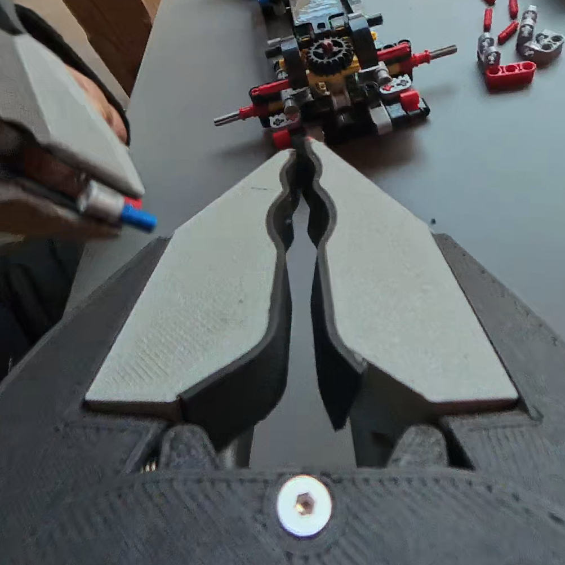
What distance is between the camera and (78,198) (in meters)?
0.124

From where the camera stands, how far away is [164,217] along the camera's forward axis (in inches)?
9.42

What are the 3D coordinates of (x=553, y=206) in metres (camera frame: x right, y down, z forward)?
(0.114, -0.033, 0.183)

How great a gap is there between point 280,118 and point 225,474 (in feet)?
0.621

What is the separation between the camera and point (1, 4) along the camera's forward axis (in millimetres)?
131

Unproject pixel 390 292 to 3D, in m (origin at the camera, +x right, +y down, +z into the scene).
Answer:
(0.020, 0.001, 0.084)

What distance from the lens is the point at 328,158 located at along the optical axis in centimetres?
11.9

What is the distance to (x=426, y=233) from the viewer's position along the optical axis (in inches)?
3.76

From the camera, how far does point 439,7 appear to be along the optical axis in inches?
9.92

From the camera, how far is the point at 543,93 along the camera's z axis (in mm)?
206

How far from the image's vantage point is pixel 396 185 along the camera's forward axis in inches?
8.21

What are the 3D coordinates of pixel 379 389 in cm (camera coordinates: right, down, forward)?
(1.5, 1.5, 7.1)

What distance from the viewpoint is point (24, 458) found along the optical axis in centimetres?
6.5
